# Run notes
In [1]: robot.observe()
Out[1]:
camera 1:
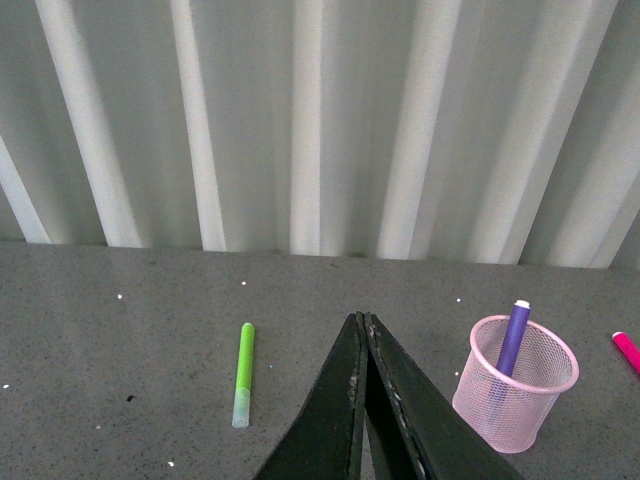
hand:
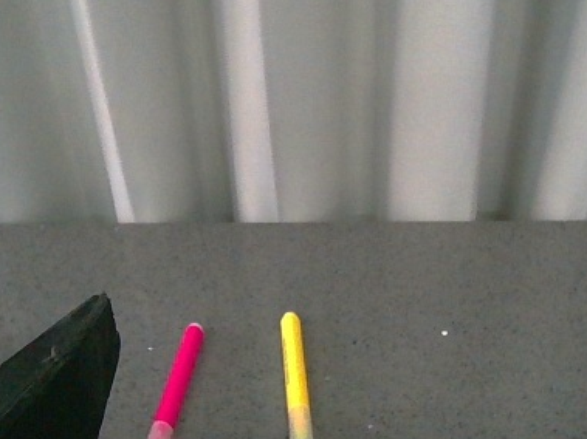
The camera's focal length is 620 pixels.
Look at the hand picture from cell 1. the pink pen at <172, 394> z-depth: 450 mm
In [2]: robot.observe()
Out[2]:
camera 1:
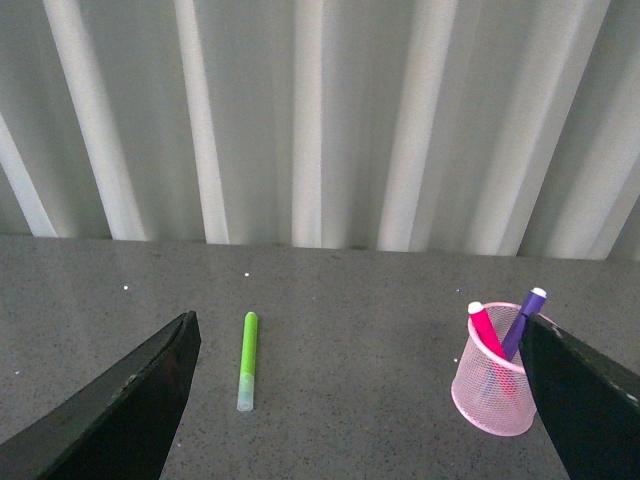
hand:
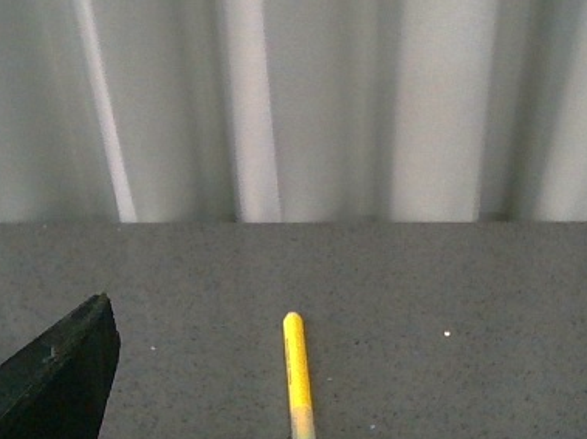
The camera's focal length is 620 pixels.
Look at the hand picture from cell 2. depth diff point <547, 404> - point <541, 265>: -138 mm
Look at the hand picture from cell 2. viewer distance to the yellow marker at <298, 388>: 454 mm
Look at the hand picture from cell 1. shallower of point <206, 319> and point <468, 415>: Point <468, 415>
